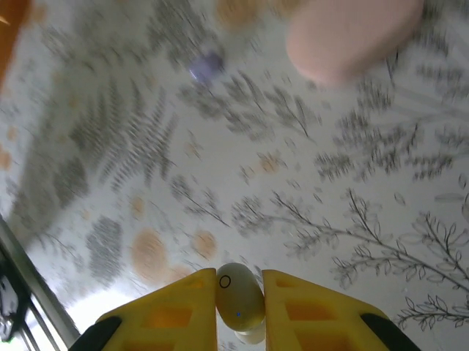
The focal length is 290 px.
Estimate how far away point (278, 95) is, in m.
0.166
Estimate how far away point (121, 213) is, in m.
0.242
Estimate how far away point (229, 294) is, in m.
0.082
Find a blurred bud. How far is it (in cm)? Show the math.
Location: (207, 66)
Opposite edges: (193, 77), (220, 56)
Size in the image = sqrt((220 - 193)^2 + (77 - 56)^2) = 34 px
Physical size: about 2.2 cm
Depth = focal length * physical size / size in the image = 290 * 2.2 / 34 = 18.8 cm
